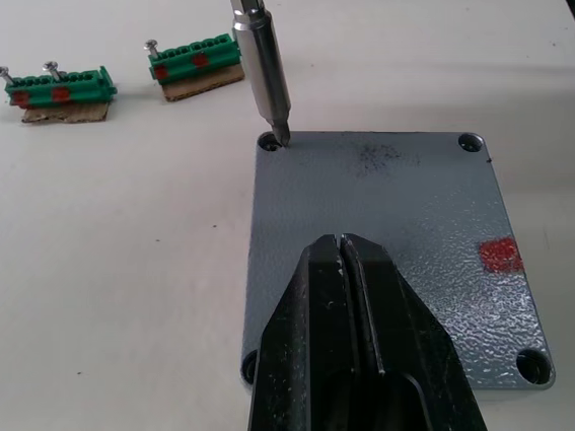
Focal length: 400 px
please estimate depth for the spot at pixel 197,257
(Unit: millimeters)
Estimated at 168 millimeters.
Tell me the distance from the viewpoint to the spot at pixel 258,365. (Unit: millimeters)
Roughly 61 millimeters.
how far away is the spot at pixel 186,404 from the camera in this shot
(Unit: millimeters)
140 millimeters or so.
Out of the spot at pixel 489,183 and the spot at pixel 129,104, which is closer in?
Pretty sure it's the spot at pixel 489,183.
